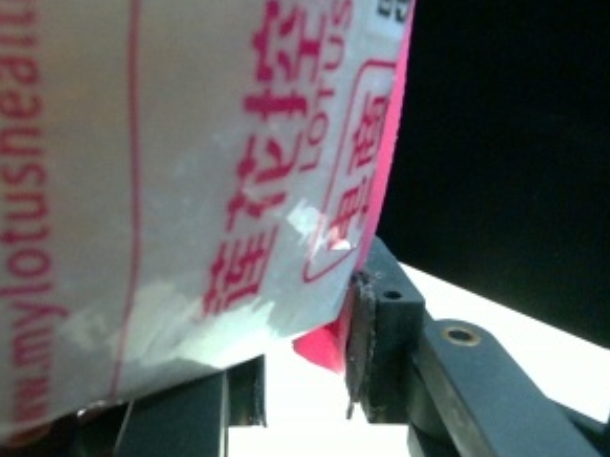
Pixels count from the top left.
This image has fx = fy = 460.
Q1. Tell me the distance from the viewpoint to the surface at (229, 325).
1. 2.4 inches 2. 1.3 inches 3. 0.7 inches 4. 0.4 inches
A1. 1. 2.4 inches

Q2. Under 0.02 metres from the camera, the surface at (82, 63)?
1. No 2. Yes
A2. 1. No

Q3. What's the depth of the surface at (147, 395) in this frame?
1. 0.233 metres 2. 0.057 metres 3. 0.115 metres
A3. 2. 0.057 metres

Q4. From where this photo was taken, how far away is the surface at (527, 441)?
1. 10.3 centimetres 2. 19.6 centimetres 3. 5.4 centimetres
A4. 3. 5.4 centimetres

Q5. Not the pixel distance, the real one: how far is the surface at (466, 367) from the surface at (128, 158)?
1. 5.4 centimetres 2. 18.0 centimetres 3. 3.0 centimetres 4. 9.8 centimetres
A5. 1. 5.4 centimetres

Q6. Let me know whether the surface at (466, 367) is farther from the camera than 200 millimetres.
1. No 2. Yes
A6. 1. No

